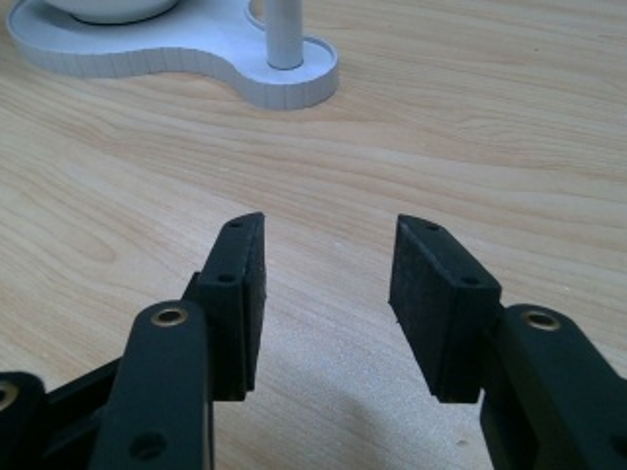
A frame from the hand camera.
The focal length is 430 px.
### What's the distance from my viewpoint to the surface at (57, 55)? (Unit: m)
I'd estimate 0.245 m.

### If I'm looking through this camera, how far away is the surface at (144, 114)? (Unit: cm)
I'd say 22.4 cm.

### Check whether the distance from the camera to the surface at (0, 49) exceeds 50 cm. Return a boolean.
False

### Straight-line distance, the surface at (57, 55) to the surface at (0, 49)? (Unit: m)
~0.067 m

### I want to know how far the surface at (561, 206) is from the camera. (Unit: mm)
Roughly 181 mm from the viewpoint.

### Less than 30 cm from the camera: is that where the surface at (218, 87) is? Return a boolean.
True

